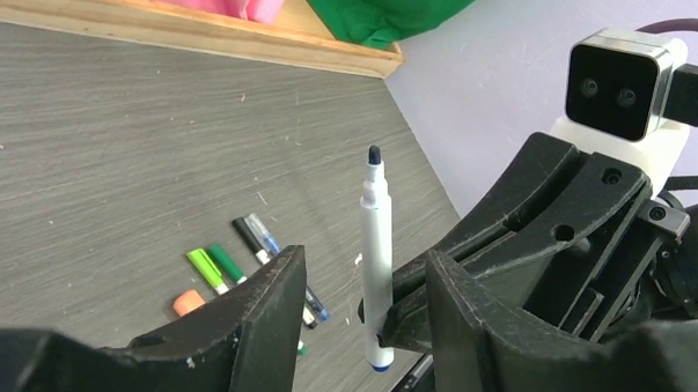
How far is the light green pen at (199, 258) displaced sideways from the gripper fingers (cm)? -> Left by 15.7cm.
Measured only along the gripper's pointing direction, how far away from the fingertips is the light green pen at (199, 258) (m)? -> Roughly 0.146m.
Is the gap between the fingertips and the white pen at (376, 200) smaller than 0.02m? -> No.
